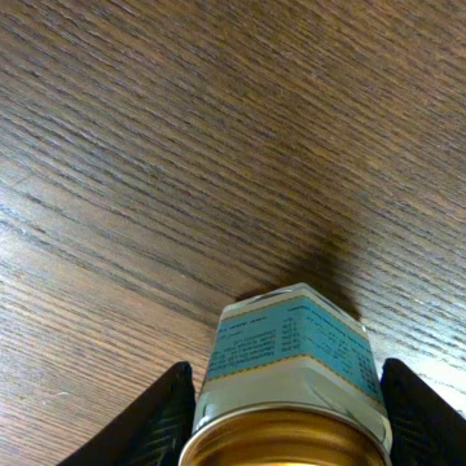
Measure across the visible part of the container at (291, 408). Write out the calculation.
True size ≈ 3.7 cm
Opposite edges: (207, 375), (376, 373)
Size in pixels = sqrt((376 - 207)^2 + (375 - 373)^2) = 169 px
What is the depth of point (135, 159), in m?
0.100
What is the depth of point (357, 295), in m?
0.113
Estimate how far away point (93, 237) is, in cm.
10.8
